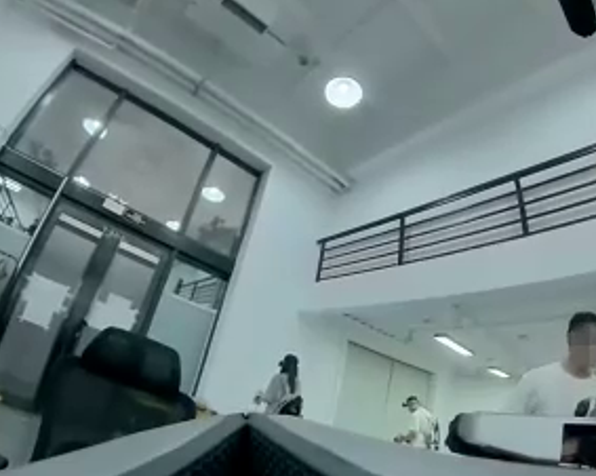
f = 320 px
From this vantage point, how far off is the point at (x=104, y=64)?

150.2 inches

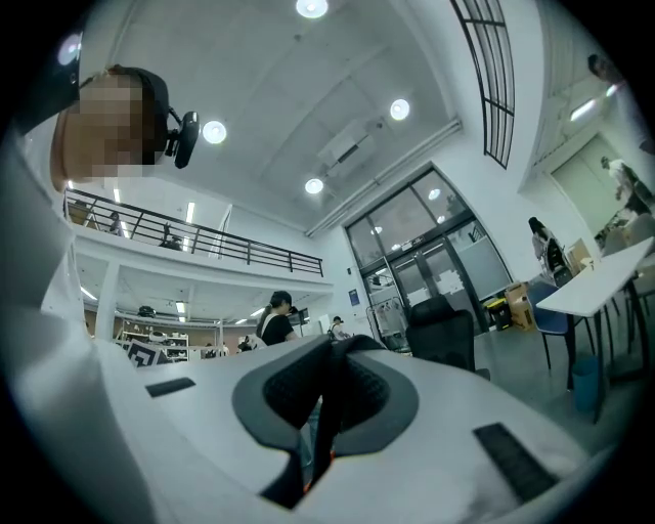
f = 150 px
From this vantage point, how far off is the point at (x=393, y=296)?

159.8 inches

